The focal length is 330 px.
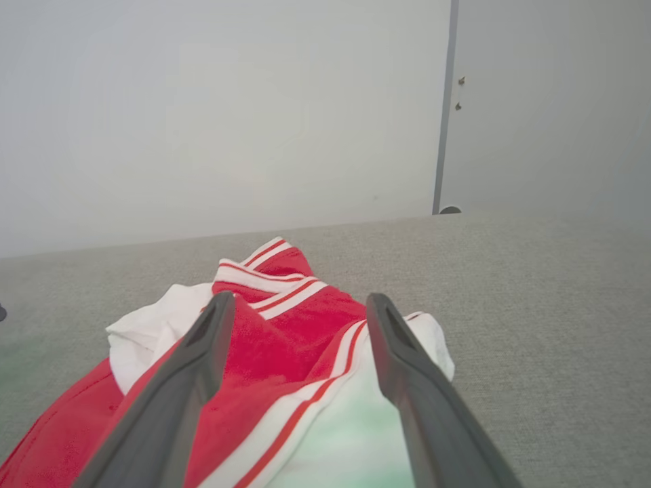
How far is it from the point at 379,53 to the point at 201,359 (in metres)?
0.508

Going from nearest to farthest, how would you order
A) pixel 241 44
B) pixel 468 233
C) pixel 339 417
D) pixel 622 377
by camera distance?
pixel 339 417
pixel 622 377
pixel 468 233
pixel 241 44

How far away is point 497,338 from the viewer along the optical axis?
0.232 meters

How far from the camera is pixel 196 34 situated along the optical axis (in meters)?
0.446

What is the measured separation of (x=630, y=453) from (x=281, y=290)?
208 millimetres

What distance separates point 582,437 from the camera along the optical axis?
17.6 centimetres

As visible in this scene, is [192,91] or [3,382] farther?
[192,91]

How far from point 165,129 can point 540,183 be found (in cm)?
65.3

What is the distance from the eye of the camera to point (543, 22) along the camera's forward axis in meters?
0.503

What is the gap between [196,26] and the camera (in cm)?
44.1

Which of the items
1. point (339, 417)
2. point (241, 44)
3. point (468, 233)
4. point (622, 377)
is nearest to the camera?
point (339, 417)

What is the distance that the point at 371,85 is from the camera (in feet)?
1.640

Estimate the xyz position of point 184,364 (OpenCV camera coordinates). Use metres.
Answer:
(-0.034, 0.029, 0.077)

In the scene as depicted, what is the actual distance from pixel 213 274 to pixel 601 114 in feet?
2.190

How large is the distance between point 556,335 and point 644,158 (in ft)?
1.982

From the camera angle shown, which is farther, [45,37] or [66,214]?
[66,214]

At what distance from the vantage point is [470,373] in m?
0.210

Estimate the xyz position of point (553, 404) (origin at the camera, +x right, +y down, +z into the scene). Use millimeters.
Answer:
(124, 88, 191)

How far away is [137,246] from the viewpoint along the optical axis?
15.69 inches

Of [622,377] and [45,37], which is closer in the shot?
[622,377]

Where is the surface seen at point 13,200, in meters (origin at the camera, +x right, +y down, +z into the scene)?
(-0.552, -0.078, 0.536)

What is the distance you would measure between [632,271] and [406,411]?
0.330 meters

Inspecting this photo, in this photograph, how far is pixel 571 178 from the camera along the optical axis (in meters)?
0.632
